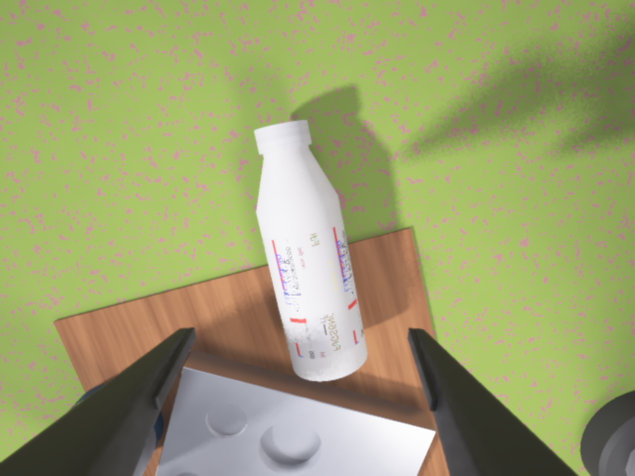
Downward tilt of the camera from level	77 deg
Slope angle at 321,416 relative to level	0 deg
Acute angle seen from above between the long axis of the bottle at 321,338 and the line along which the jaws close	79 deg
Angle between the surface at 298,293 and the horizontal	21 deg
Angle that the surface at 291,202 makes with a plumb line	68 deg
